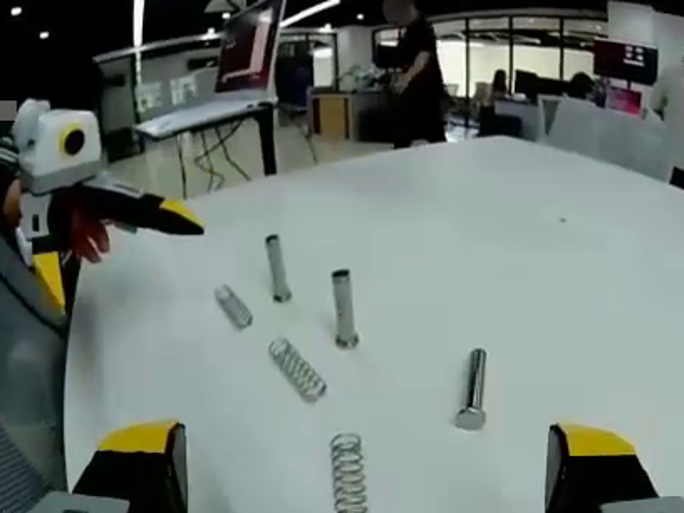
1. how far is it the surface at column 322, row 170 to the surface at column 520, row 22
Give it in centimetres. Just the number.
570.8
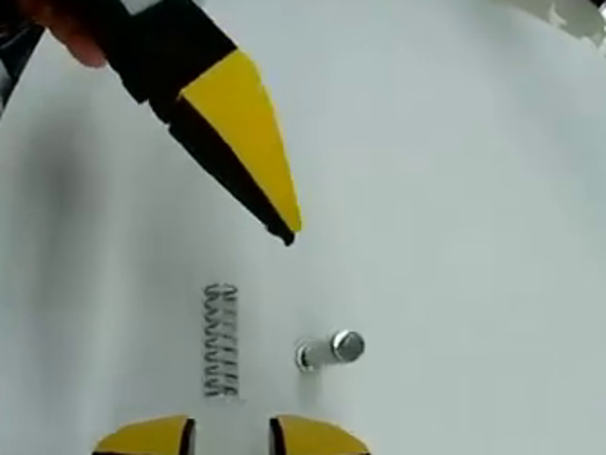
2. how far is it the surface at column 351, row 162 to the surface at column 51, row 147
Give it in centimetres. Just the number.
18.5
